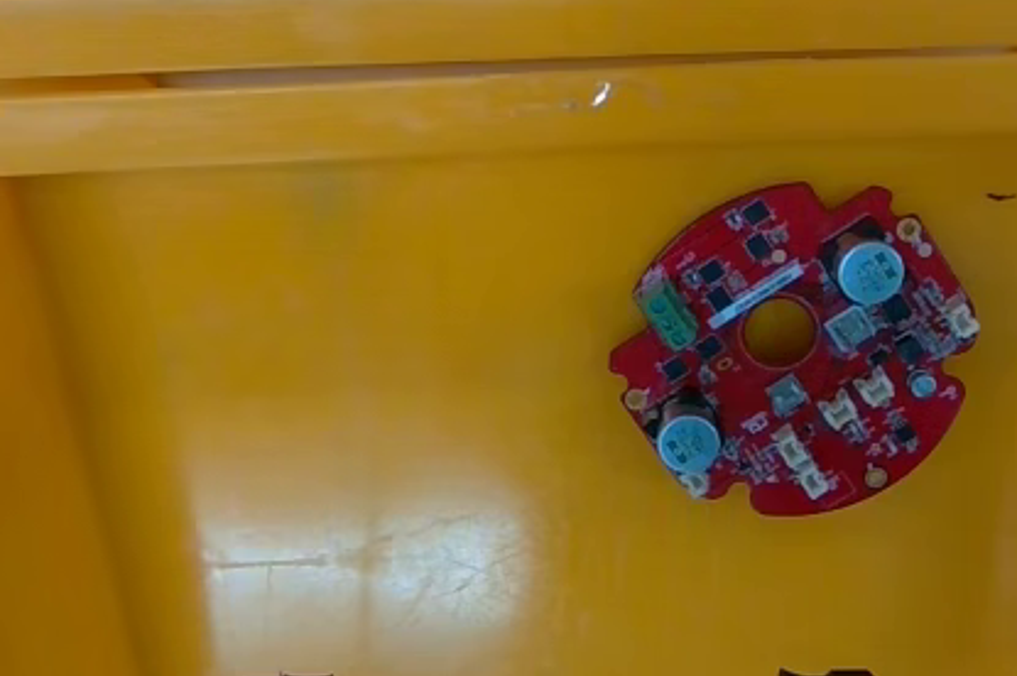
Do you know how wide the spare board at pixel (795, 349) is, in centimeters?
9.0 centimeters

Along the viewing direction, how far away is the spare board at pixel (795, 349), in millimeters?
260 millimeters

